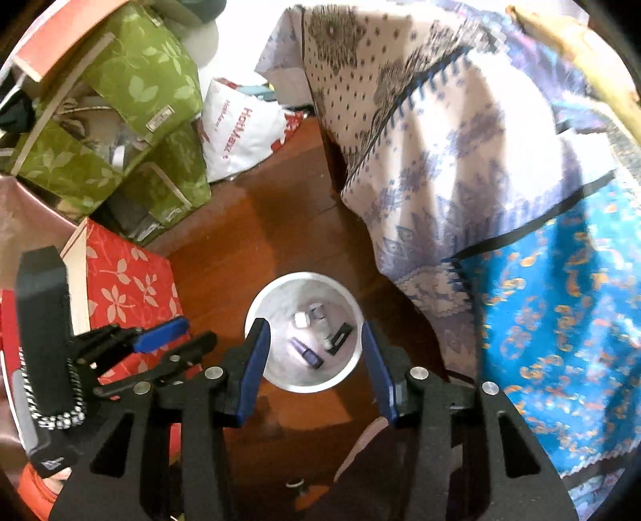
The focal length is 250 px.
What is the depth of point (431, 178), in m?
0.142
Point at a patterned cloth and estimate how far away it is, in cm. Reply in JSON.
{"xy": [460, 140], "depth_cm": 11.7}
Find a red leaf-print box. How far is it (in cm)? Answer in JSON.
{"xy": [127, 281], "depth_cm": 44.2}
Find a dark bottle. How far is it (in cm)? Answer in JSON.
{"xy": [306, 354], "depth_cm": 49.6}
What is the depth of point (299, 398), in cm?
50.7
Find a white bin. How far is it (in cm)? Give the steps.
Pixel: (264, 305)
Edges: (282, 275), (331, 387)
Size in the image = sqrt((331 - 282)**2 + (387 - 275)**2) = 122 px
Physical size ~ 18.7 cm
Distance from the camera = focal length * physical size / size in the image = 250 * 18.7 / 122 = 38.3 cm
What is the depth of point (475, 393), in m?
0.064
